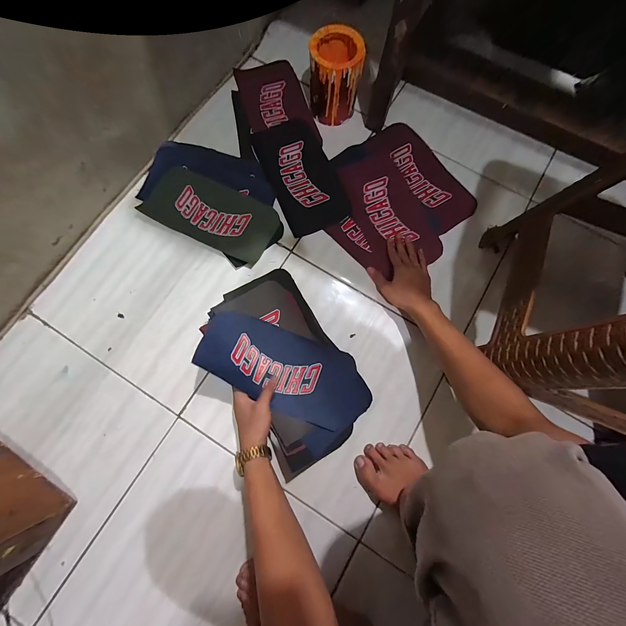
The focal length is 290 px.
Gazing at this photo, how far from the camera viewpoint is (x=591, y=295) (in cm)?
62.7

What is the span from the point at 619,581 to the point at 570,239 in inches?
28.12

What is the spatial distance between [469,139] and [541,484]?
0.797 meters

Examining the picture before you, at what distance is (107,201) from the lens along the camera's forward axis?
2.046 ft

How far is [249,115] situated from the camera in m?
0.700

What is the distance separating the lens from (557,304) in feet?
2.209

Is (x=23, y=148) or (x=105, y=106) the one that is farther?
(x=105, y=106)

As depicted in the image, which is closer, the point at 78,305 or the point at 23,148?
the point at 23,148

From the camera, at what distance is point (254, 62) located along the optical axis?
0.737m

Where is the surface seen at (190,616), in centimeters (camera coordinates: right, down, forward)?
(-21.0, 52.2, 49.5)

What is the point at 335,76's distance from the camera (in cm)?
59.0

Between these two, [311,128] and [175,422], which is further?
[311,128]

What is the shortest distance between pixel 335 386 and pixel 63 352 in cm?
54.2

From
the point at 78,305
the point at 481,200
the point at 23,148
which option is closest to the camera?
the point at 23,148

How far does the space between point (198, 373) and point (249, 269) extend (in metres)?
0.236

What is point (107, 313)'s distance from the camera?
1.940 ft

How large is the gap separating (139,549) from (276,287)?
52.3 cm

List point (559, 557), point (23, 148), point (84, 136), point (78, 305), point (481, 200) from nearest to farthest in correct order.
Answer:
point (559, 557)
point (23, 148)
point (84, 136)
point (78, 305)
point (481, 200)

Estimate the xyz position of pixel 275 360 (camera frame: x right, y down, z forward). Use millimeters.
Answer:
(-73, 93, 560)

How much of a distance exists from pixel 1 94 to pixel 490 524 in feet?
2.408

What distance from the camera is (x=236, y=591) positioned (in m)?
0.487

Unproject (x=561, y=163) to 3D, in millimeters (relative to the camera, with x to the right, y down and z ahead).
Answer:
(595, -357, 689)

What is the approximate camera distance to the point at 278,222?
640 millimetres
